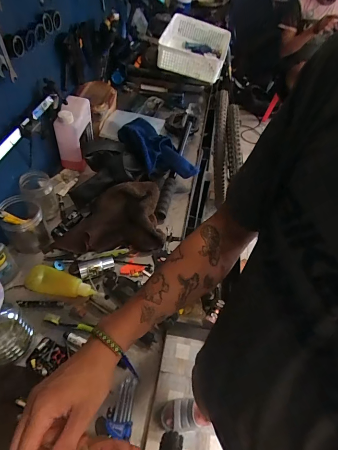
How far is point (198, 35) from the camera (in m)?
1.123
